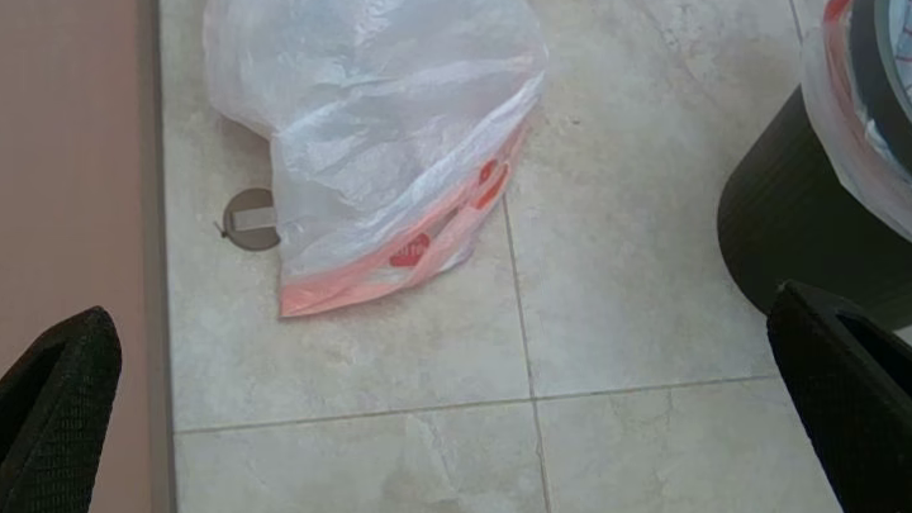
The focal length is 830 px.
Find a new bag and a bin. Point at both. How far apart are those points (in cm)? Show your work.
New bag: at (378, 79), depth ≈ 63.2 cm
Bin: at (788, 226), depth ≈ 60.6 cm
Difference in the image plane ≈ 32.5 cm
Depth difference = 63.2 - 60.6 = 2.6 cm
Distance = sqrt(difference in the image plane^2 + depth difference^2) = sqrt(32.5^2 + 2.6^2) = 32.6 cm
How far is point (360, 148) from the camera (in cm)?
64.5
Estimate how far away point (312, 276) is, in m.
0.679
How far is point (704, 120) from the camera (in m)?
0.763
